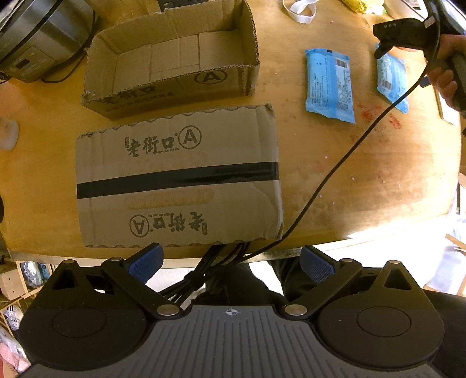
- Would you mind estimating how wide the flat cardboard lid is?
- 12.7 centimetres
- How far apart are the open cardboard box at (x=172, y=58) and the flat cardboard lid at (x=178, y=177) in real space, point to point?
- 21.9 centimetres
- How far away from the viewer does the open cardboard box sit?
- 28.3 centimetres
